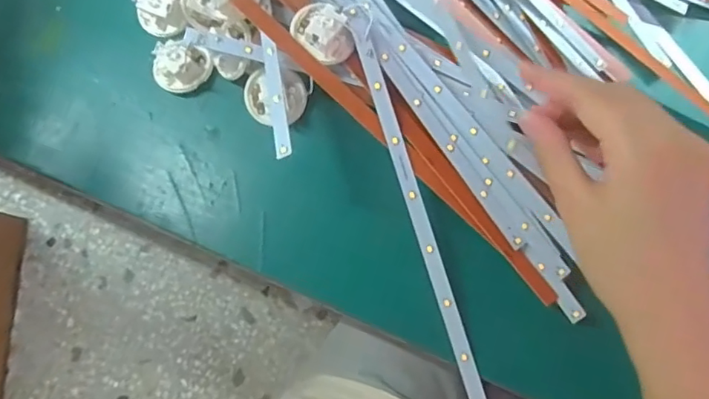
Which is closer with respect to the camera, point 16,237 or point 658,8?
point 658,8

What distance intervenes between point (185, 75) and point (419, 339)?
22.4 cm

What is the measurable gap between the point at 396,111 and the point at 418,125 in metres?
0.01

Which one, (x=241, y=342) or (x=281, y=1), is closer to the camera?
(x=281, y=1)

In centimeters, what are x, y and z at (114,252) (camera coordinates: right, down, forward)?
(-47.2, 10.7, 113.8)

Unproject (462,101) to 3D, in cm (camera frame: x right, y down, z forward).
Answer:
(6.6, -5.9, 32.4)

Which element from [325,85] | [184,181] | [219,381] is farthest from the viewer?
[219,381]

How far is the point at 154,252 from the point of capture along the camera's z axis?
112.5 centimetres

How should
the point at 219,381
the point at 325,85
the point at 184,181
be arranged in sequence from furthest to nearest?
the point at 219,381 → the point at 184,181 → the point at 325,85

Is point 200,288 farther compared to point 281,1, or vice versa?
point 200,288

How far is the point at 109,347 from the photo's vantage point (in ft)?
3.56

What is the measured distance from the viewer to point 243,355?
1.07m

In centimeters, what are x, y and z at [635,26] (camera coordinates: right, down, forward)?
(18.0, -11.1, 33.5)

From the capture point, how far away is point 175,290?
3.620 ft

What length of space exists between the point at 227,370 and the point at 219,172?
79.1cm

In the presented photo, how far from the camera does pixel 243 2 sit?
1.072ft

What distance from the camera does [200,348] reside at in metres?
1.07

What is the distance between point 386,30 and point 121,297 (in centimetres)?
96.1

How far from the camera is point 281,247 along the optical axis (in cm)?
34.5

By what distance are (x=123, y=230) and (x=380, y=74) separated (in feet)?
3.16

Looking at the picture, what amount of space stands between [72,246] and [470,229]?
3.427 ft

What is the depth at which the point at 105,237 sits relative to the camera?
1.15 meters

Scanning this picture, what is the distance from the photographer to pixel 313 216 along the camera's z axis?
0.34 m
